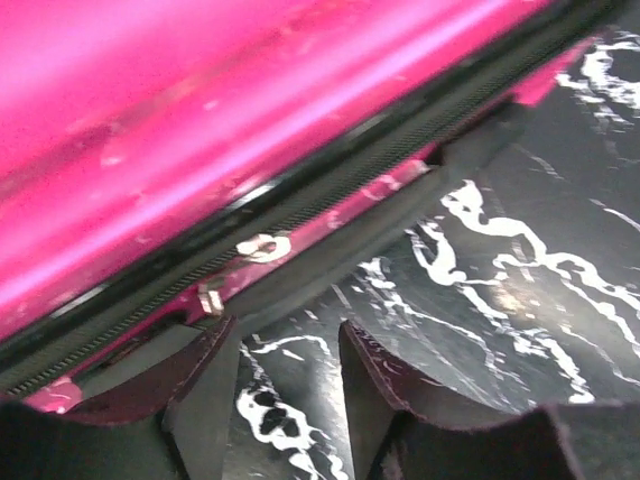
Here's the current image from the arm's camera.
Q: Hey, can you tell whether the luggage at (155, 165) is left or right of the gripper in this picture?
A: Left.
Q: In terms of horizontal position, is the black zip track to the right of the gripper? Answer yes or no.
A: No.
Q: Up or down: where is the black zip track in the image relative to the luggage?
A: Down.
